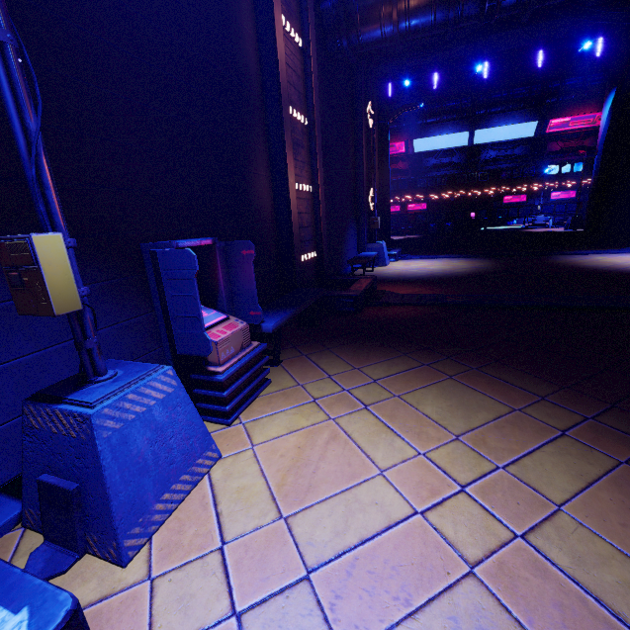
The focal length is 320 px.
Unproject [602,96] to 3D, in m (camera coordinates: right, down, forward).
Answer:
(21.54, -16.37, 23.69)

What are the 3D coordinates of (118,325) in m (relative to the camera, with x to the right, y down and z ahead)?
(-2.27, 0.12, 3.65)

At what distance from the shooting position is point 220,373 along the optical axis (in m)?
3.27

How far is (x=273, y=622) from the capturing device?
1.72 metres

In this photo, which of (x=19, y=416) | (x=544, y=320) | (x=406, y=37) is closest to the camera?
(x=19, y=416)

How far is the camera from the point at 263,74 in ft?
21.0

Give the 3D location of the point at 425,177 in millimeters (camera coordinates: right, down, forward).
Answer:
(10839, -13461, 30961)

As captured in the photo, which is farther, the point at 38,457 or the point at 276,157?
the point at 276,157

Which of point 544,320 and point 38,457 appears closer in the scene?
point 38,457

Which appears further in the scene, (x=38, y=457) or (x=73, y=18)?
(x=73, y=18)

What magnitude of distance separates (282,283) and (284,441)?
4.93 metres

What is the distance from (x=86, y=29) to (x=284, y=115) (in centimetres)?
396

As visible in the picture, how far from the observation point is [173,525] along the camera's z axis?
233 centimetres

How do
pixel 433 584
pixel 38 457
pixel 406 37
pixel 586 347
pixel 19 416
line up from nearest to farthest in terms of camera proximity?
pixel 433 584
pixel 38 457
pixel 19 416
pixel 586 347
pixel 406 37

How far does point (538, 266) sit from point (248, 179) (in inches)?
418

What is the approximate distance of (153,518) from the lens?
7.50 ft

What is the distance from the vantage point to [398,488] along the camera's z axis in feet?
8.26

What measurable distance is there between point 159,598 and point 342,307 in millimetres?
5925

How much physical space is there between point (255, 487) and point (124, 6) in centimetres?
530

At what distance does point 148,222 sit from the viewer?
4.00m

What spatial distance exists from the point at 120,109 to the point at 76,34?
0.66m

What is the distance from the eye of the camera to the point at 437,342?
17.3 feet

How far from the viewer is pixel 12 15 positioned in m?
2.65
